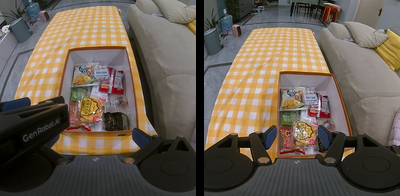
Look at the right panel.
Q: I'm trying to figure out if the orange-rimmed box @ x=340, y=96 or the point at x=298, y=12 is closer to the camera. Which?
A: The orange-rimmed box @ x=340, y=96
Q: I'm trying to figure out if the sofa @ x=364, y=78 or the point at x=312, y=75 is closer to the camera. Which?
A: The point at x=312, y=75
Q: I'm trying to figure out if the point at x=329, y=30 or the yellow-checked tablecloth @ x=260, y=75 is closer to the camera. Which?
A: The yellow-checked tablecloth @ x=260, y=75
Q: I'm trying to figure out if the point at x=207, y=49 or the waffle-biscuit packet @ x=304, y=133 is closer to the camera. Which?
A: The waffle-biscuit packet @ x=304, y=133
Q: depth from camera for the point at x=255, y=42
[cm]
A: 71.6 cm
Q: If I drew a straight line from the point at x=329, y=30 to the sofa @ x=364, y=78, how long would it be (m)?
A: 0.766 m
